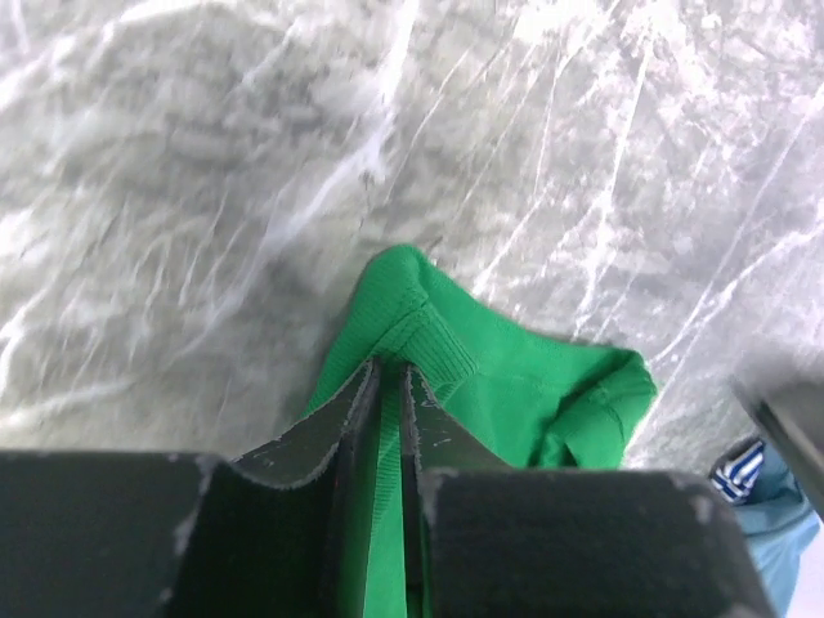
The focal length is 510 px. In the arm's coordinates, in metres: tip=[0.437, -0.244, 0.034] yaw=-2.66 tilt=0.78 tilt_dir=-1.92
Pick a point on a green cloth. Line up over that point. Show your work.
Green cloth: pixel (547, 404)
Spot straight below the gripper: (378, 363)
Error right in the image ≈ 0.094 m
Error up in the image ≈ -0.051 m
Image right, in the arm's axes = (cos(yaw), sin(yaw)) = (cos(-2.66), sin(-2.66)) = (-0.886, -0.463)
Image up, in the arm's axes = (-sin(yaw), cos(yaw)) = (0.463, -0.886)
Move = error right · image right + error up · image up = 0.094 · (-0.886, -0.463) + (-0.051) · (0.463, -0.886) = (-0.107, 0.002) m
New position = tip + move = (0.437, -0.244) + (-0.107, 0.002) = (0.330, -0.242) m
Length of the move = √((-0.107)² + 0.002²) = 0.107 m
Lined up already (within 0.02 m)? 0.107 ≥ 0.02, so no
